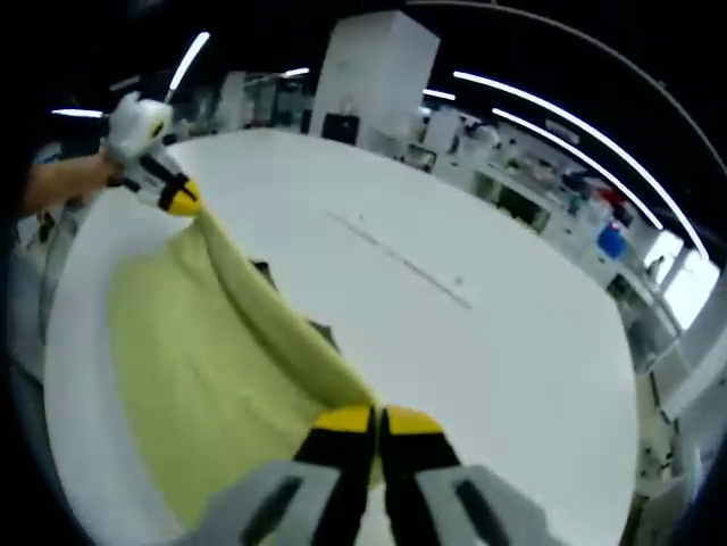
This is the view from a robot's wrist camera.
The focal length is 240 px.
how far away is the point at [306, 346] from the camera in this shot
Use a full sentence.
In camera coordinates, the point at [306, 346] has a depth of 0.143m.
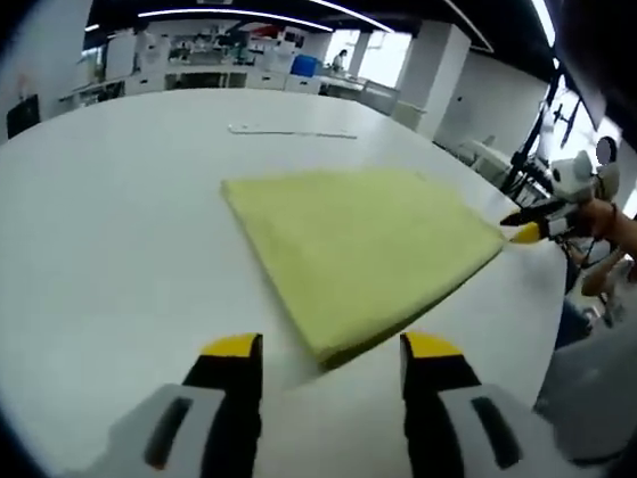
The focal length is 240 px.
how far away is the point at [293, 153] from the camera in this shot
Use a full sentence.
In camera coordinates, the point at [293, 153] has a depth of 0.384m.
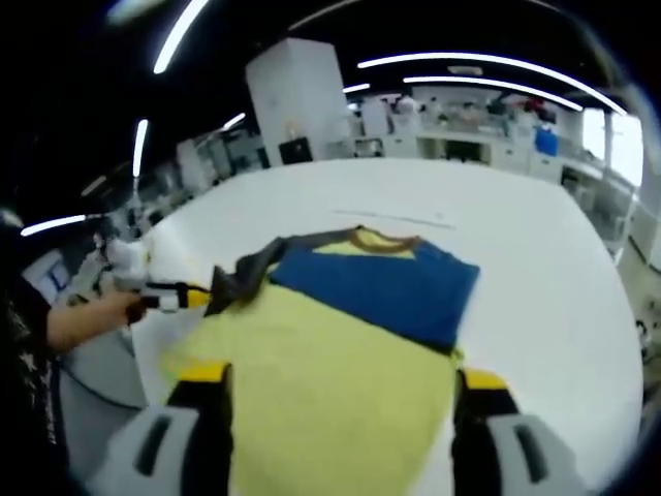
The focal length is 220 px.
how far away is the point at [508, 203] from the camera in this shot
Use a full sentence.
In camera coordinates, the point at [508, 203] has a depth of 0.384m.
